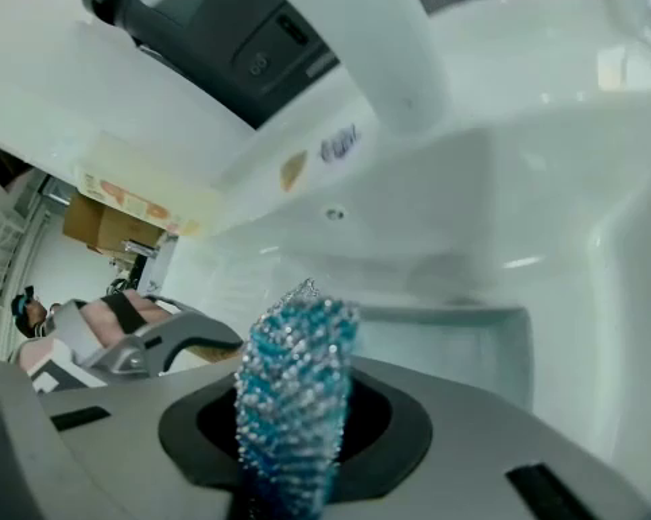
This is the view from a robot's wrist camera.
Find the depth of the spot at pixel (483, 204). Use cm. Round it.
14 centimetres
From where this photo was taken, how far away is the spot at pixel (379, 205) (cm)? Round it.
17 centimetres
Which one is closer up, the spot at pixel (487, 236) or the spot at pixel (440, 165)?
the spot at pixel (440, 165)
9 centimetres: is the spot at pixel (382, 326) farther than that from the camera?
yes
If I'm looking through this camera, how far away is the spot at pixel (219, 123) (cm)? Round it.
38 centimetres
Depth to the spot at pixel (364, 76), please. Use cm. Round it.
9 centimetres
What's the 3D distance the spot at pixel (219, 123) to the spot at pixel (483, 204) (cm)? Round it.
52 centimetres
